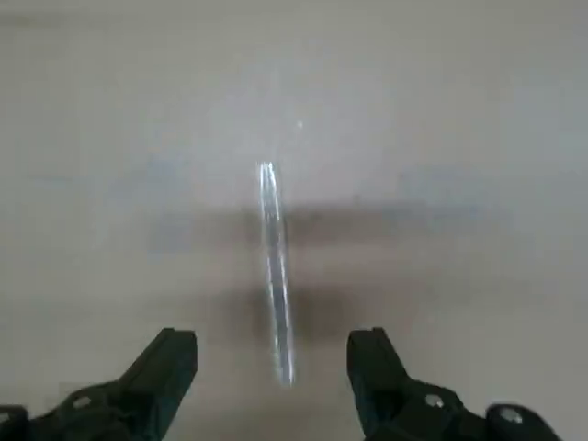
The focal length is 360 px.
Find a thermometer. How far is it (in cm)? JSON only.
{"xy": [276, 272], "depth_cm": 28.3}
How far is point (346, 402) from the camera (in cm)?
29.6
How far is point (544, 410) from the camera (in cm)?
30.0
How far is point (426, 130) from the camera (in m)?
0.273
